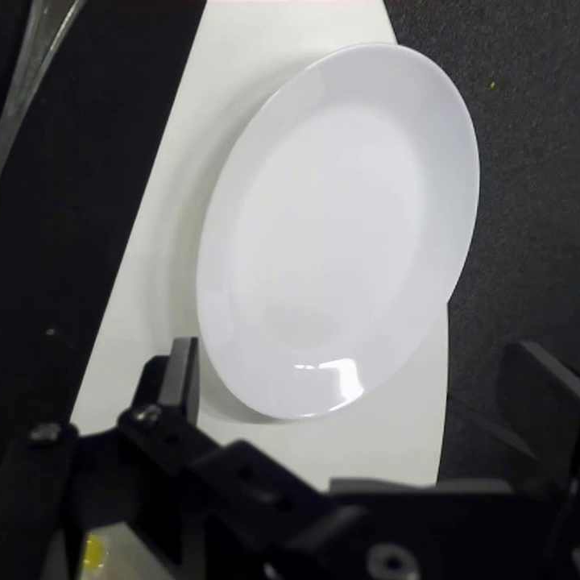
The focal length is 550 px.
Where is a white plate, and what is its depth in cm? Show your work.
Location: (341, 220)
Opposite edges: (256, 410), (417, 53)
Apparent size = √((417 - 256)² + (410 - 53)²) = 392 px
Real size ≈ 18.9 cm
Depth = focal length × real size / apparent size = 550 × 18.9 / 392 = 26.5 cm
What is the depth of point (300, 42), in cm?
24.0
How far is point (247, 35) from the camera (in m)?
0.23
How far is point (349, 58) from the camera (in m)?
0.24
